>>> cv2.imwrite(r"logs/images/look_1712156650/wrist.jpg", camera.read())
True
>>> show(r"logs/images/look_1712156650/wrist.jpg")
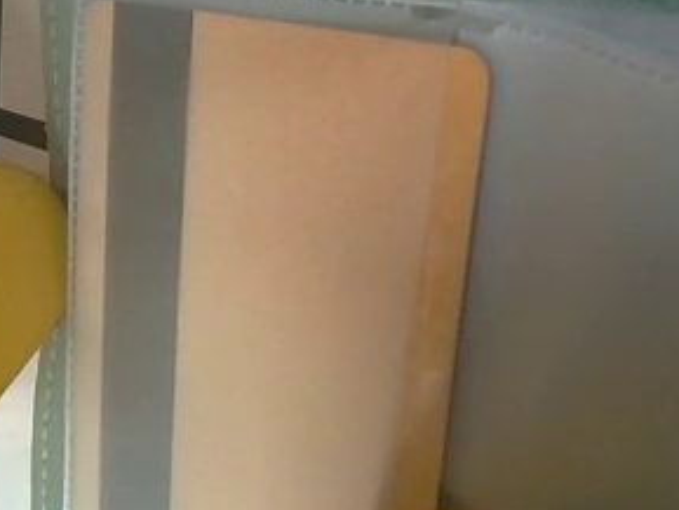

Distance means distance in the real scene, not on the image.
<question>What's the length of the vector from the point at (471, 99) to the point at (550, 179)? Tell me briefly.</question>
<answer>Straight line: 0.4 in.</answer>
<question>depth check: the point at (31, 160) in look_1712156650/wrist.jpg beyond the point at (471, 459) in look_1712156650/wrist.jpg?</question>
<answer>yes</answer>
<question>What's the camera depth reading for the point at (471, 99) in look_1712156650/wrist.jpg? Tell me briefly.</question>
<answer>The point at (471, 99) in look_1712156650/wrist.jpg sits about 3.2 in away.</answer>
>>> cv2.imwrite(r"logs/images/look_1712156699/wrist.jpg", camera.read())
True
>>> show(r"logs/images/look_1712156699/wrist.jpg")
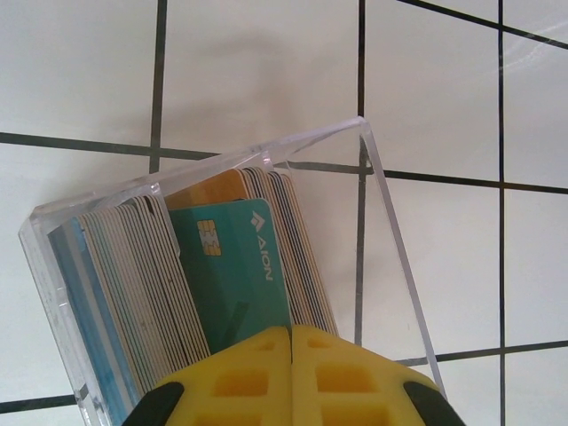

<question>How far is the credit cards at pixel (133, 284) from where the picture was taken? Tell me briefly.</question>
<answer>About 3.6 in.</answer>
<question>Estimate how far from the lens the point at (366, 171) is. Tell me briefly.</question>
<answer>Roughly 7.1 in.</answer>
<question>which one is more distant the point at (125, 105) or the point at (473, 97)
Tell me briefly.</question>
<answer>I think the point at (473, 97).</answer>
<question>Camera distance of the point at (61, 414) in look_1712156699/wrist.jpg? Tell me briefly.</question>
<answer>Roughly 5.2 in.</answer>
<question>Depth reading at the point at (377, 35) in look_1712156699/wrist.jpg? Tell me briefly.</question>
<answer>Maybe 7.3 in.</answer>
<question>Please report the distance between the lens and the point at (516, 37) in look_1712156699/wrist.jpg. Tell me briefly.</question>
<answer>I'd estimate 8.7 in.</answer>
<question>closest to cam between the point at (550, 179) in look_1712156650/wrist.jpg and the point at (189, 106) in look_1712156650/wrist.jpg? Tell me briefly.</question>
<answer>That's the point at (550, 179) in look_1712156650/wrist.jpg.</answer>
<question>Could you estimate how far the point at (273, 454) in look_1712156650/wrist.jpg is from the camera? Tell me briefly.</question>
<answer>4.1 in, roughly.</answer>
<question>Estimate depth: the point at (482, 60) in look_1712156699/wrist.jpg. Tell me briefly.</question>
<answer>8.2 in, roughly.</answer>
